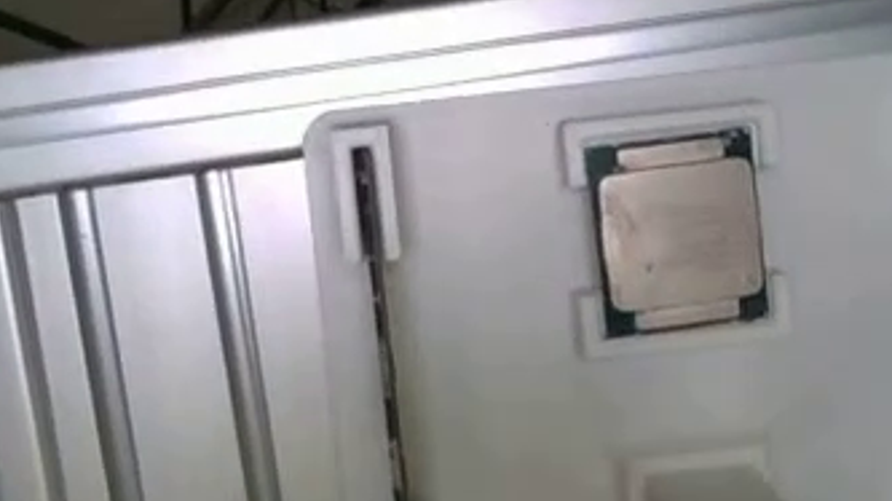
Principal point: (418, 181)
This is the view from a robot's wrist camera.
Taking the camera as the origin, where is the processor chip? Express it as x, y, z in meters along x right, y down, z forward.
Answer:
[0.068, 0.006, 0.281]
